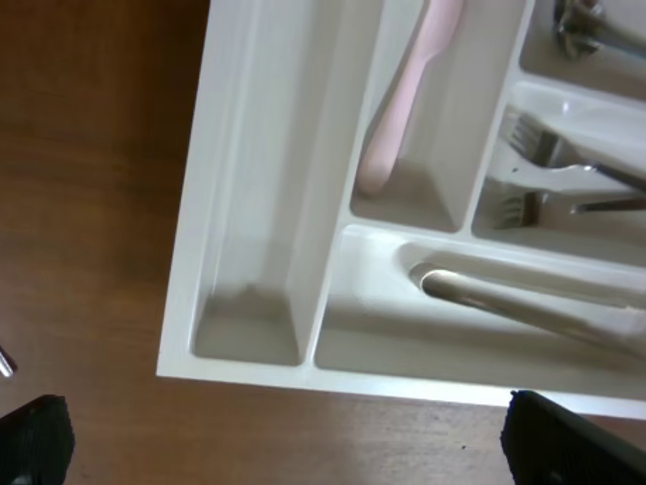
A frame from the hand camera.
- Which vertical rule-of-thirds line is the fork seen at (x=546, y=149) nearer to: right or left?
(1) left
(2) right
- 2
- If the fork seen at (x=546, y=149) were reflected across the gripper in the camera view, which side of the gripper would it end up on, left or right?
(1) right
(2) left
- 2
